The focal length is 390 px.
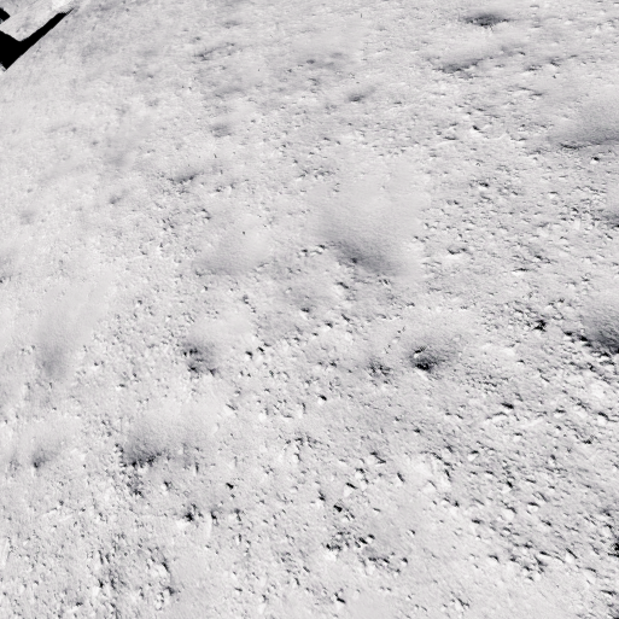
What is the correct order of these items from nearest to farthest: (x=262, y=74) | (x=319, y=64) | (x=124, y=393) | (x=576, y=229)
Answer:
(x=576, y=229) → (x=124, y=393) → (x=319, y=64) → (x=262, y=74)

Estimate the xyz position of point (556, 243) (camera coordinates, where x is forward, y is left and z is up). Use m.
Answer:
(3.29, -2.11, 0.55)

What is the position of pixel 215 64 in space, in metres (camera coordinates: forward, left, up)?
(8.05, 1.85, 4.82)

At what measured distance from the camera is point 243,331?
4.01m

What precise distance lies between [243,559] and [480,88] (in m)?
5.55

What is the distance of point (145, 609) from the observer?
9.41 ft

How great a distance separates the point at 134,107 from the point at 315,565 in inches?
357

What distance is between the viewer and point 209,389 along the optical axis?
377 centimetres

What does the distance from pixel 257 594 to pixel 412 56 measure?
666cm

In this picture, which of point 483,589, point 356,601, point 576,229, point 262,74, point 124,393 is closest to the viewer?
point 483,589

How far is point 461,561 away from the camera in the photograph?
7.57ft

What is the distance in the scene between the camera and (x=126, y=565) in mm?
3122

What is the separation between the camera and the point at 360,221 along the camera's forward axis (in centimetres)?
427

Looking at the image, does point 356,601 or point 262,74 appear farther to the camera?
point 262,74

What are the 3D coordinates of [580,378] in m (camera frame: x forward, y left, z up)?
(2.65, -1.91, -0.49)

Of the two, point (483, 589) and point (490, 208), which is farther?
point (490, 208)

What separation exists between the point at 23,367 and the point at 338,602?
4919mm

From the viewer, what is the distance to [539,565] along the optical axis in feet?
7.11

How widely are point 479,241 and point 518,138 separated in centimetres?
142

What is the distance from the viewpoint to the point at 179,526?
3127 mm

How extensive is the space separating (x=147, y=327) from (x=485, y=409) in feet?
12.2

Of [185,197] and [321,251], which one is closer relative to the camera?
[321,251]

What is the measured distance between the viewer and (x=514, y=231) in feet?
11.5
